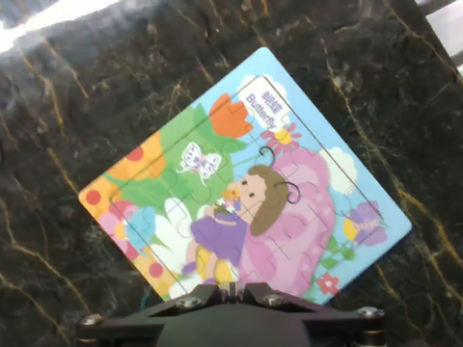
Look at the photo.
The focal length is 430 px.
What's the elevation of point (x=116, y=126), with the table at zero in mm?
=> 0
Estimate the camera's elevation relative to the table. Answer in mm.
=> 272
